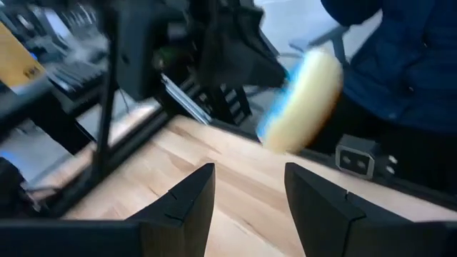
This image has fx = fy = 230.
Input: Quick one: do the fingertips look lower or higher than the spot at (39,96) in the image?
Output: Lower.
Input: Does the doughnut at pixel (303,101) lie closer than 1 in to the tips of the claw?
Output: No.
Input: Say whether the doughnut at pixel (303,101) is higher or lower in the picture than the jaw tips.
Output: Higher.
